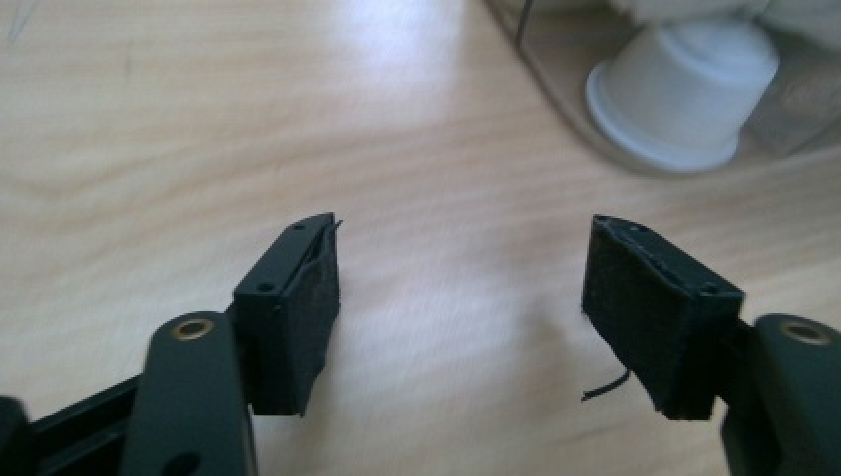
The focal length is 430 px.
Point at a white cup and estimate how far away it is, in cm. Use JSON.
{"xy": [675, 94], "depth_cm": 12.7}
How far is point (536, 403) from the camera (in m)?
0.102
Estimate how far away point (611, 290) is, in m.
0.084
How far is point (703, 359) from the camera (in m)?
0.065
